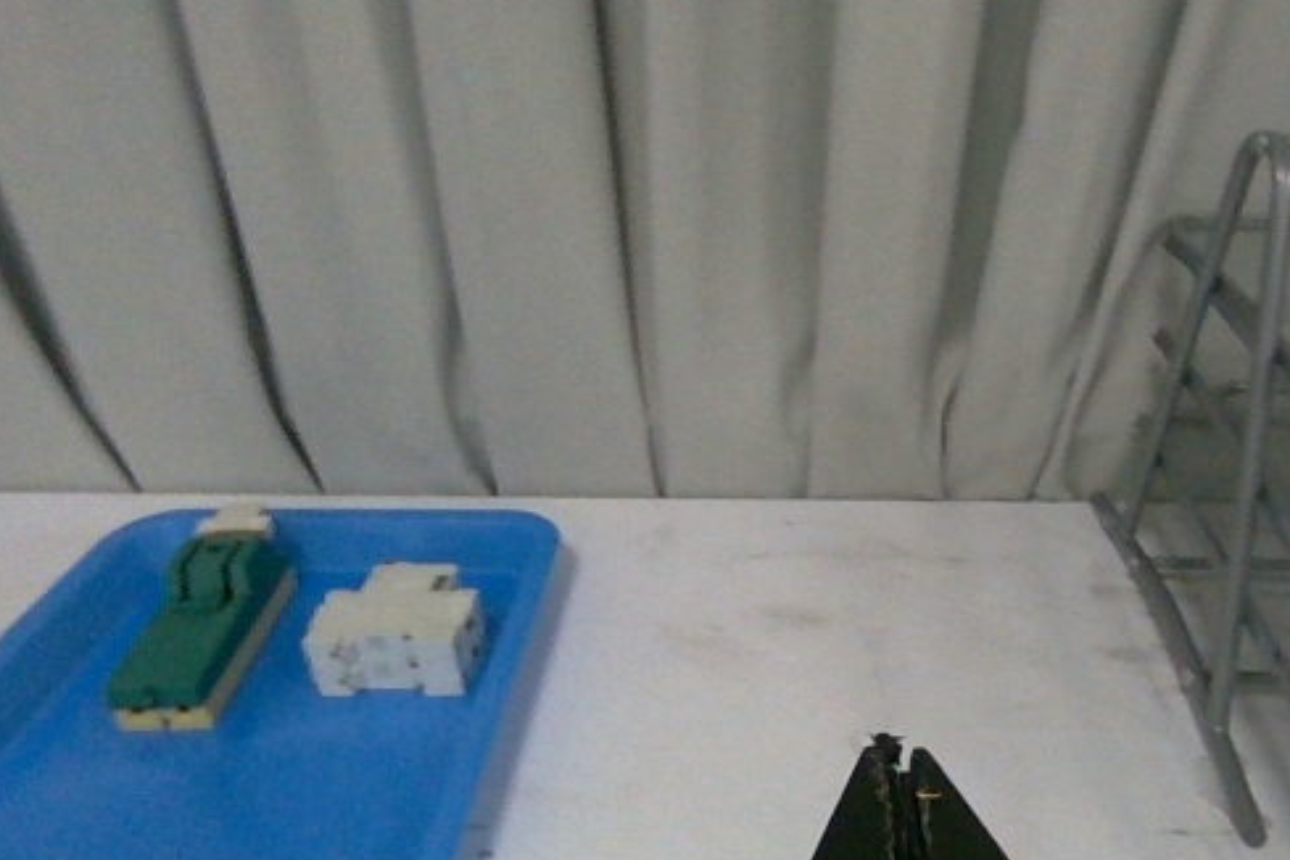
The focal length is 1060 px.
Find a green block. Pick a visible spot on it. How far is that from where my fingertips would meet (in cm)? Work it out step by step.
Where the fingertips would meet: at (877, 747), depth ≈ 10.2 cm
Green block: at (201, 626), depth ≈ 51.6 cm
Ahead = object depth - fingertip depth = 51.6 - 10.2 = 41.4 cm
Right of the fingertips ≈ -29.6 cm
Down from the fingertips ≈ 2.8 cm
Total distance = √(ahead² + right² + down²) = √(41.4² + (-29.6)² + 2.8²) = 51.0 cm
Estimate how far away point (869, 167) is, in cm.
52.9
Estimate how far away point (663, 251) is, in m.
0.56
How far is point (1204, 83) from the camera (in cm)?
51.7
